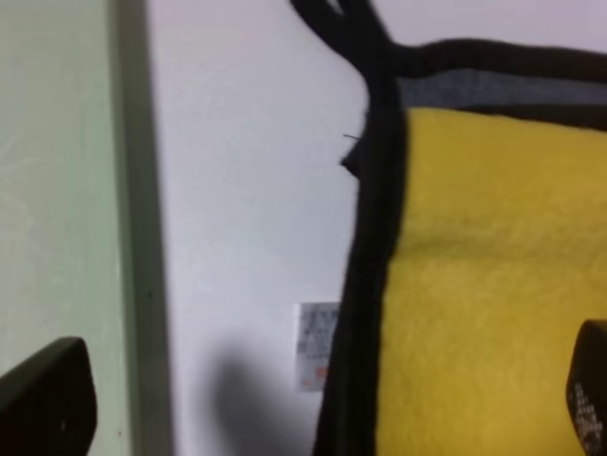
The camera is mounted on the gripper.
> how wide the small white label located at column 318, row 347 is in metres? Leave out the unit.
0.01
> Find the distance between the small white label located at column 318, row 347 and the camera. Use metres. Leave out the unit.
0.17
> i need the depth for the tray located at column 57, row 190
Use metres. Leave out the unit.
0.19
